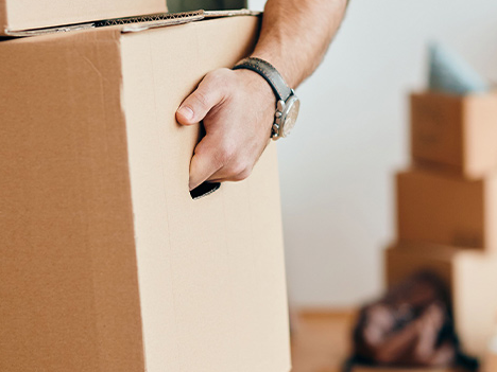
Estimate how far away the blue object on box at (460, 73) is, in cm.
289.1
